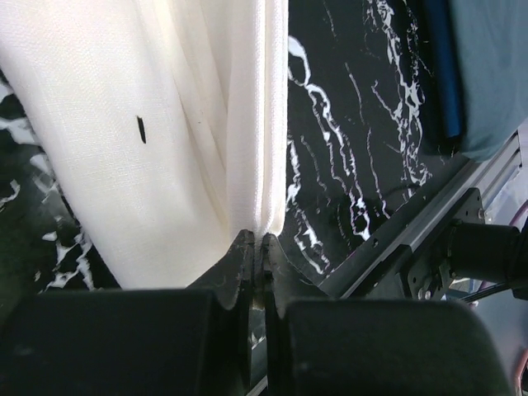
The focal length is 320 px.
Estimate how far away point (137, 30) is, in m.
0.160
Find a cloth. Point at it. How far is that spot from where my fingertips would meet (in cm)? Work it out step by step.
Where the fingertips would meet: pixel (261, 242), depth ≈ 14.9 cm
Cloth: pixel (153, 101), depth ≈ 16.7 cm
Ahead = object depth - fingertip depth = 16.7 - 14.9 = 1.8 cm
Right of the fingertips ≈ -5.7 cm
Down from the fingertips ≈ -7.2 cm
Straight-line distance = √(ahead² + right² + down²) = √(1.8² + (-5.7)² + (-7.2)²) = 9.4 cm
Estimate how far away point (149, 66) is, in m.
0.165
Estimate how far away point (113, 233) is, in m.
0.159
